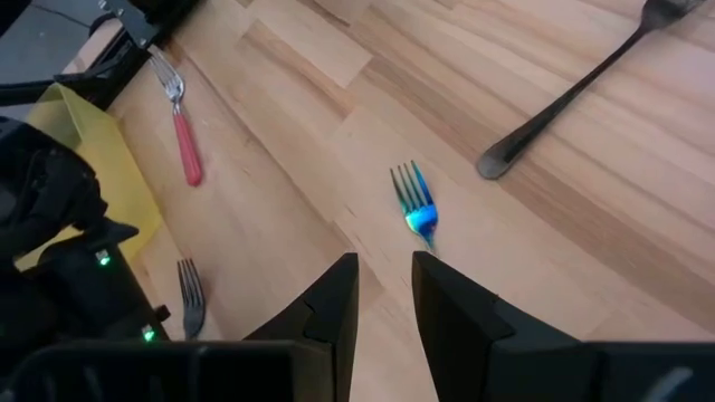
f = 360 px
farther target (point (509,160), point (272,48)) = point (272,48)
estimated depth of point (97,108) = 48.7 centimetres
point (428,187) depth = 27.7 centimetres
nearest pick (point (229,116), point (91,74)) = point (229,116)
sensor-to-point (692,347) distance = 3.6 centimetres
